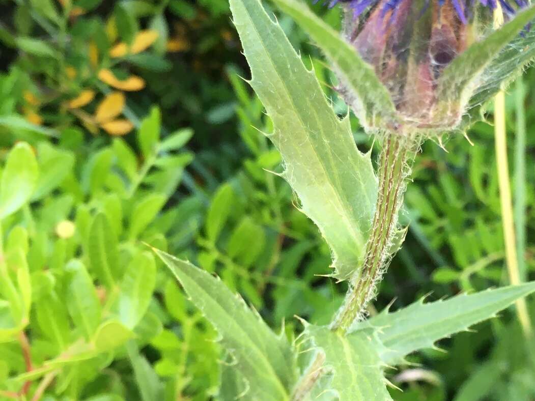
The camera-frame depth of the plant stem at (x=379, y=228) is 13.6 centimetres.
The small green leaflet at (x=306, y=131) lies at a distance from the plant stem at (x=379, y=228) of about 1.7 centimetres.
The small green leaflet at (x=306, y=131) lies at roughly 13.9 centimetres from the camera.
